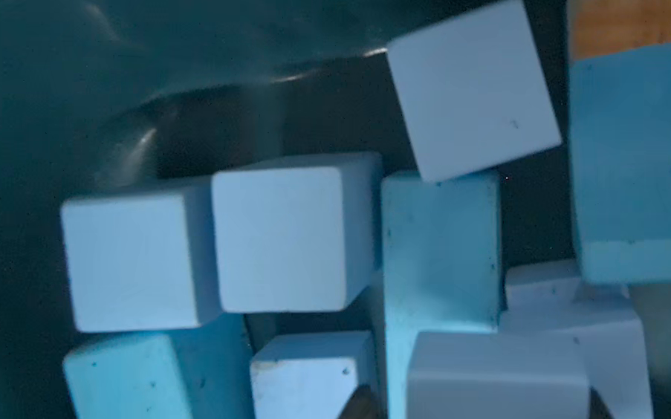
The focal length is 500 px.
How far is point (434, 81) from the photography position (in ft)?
0.332

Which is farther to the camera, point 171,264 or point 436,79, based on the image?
point 171,264

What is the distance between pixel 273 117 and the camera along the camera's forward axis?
145 millimetres

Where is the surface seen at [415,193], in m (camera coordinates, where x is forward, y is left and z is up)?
(0.122, -0.020, 0.004)

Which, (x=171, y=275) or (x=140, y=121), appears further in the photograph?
(x=140, y=121)

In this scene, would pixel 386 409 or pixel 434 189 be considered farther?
pixel 386 409

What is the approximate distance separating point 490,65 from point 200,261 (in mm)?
78

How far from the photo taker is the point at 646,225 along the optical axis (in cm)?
9.5

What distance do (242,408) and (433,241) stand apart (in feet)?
0.214

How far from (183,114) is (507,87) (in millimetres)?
94

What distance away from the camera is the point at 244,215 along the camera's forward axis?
12.2cm

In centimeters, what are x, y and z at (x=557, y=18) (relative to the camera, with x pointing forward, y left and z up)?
(11.3, -5.5, 4.5)

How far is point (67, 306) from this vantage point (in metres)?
0.153

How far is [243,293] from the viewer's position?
126 millimetres

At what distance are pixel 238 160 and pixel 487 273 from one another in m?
0.075

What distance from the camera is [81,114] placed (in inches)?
5.67

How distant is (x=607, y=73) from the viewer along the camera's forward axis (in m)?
0.100

